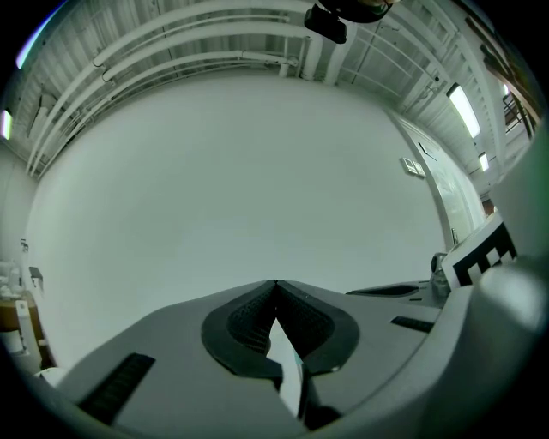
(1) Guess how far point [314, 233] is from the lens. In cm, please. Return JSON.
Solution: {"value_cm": 30.1}
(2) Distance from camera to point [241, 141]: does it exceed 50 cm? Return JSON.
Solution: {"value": false}
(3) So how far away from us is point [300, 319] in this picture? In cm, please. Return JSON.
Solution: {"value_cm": 7.3}
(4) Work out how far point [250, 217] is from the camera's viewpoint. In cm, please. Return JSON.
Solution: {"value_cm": 29.6}
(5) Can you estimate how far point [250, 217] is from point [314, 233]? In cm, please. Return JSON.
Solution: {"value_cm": 15.7}
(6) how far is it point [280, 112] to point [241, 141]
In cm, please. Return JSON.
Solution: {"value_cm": 24.7}
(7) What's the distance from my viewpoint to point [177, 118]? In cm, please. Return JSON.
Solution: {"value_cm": 41.0}
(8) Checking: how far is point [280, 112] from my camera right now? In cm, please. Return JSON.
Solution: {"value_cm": 45.3}
